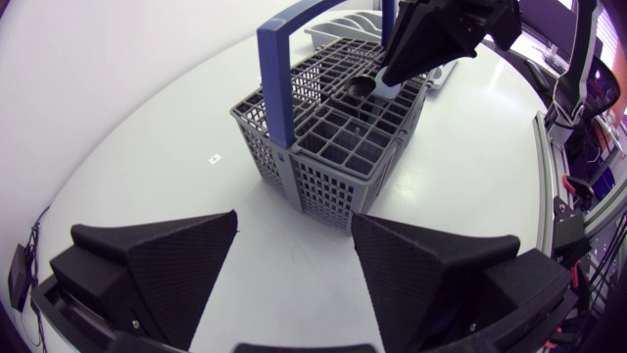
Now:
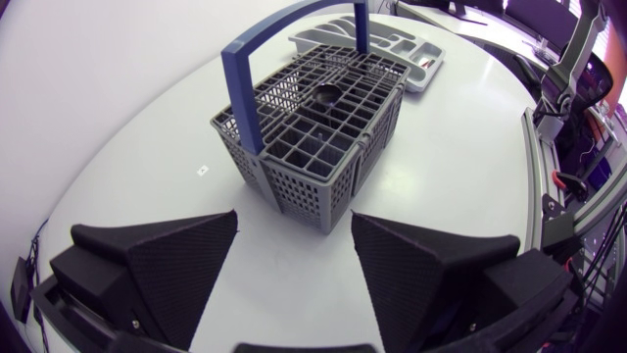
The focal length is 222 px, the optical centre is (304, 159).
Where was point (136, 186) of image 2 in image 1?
[143, 177]
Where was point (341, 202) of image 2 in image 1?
[368, 201]
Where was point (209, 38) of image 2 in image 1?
[222, 28]
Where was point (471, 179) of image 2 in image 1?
[488, 181]
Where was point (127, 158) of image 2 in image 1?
[134, 147]
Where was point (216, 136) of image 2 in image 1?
[233, 127]
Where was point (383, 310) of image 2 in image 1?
on the gripper
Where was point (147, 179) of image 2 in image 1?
[155, 170]
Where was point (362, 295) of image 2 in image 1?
hidden
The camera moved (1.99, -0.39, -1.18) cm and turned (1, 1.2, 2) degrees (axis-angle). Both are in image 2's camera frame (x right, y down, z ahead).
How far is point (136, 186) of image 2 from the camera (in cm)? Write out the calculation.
Same point in image 1: (143, 177)
Lens distortion: too large to triangulate
Depth ≈ 32.4 cm
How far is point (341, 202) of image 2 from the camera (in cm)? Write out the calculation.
Same point in image 1: (368, 201)
Lens distortion: small
With the camera's turn undone = (368, 201) rotated by (-1, -1.2, -2) degrees = (365, 203)
Disparity in x = 365 − 341 = 24 px
Pixels from centre = 365 − 304 = 61 px
Depth = (focal length × move right − pixels from centre × move ahead) / disparity = (222 × 1.99 − 61 × (-1.18)) / 24 = (441.78 − (-71.98)) / 24 = 513.76 / 24 = 21.4 cm
